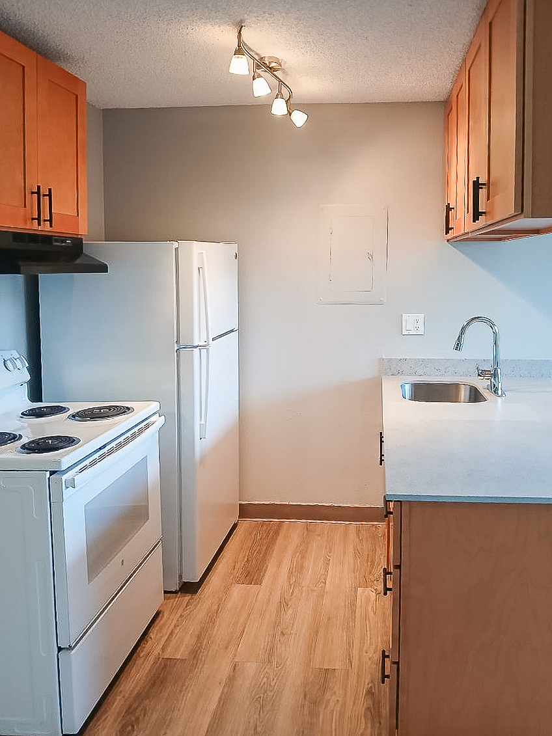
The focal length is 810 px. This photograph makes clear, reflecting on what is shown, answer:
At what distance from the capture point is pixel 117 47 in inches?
120

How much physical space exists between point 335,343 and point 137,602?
189 cm

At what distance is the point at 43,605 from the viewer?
7.71 ft

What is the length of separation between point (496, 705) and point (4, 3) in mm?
2504

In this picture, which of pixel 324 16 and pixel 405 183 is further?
pixel 405 183

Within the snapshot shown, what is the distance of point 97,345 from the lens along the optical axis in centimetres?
352

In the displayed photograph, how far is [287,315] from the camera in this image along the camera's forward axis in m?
4.38

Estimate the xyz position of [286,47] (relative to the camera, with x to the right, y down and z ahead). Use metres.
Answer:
(0.04, -1.22, 3.06)

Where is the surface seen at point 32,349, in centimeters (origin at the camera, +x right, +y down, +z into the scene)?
(-112, -9, 371)

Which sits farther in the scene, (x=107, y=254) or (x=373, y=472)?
(x=373, y=472)

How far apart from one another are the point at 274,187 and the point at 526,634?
2.86m

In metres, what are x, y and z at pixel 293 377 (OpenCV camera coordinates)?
(0.10, 0.05, 4.41)

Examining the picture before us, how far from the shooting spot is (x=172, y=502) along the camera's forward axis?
3520 mm

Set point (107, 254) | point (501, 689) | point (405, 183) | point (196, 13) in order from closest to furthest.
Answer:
point (501, 689)
point (196, 13)
point (107, 254)
point (405, 183)

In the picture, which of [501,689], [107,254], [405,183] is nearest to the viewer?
[501,689]

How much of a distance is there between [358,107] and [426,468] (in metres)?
2.53

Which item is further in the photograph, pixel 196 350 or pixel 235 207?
pixel 235 207

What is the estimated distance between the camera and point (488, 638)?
2064 mm

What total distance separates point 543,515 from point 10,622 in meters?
1.54

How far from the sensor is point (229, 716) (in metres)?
2.58

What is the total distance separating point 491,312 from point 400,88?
123cm

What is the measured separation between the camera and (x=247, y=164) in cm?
430

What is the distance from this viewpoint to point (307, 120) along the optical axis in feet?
14.0
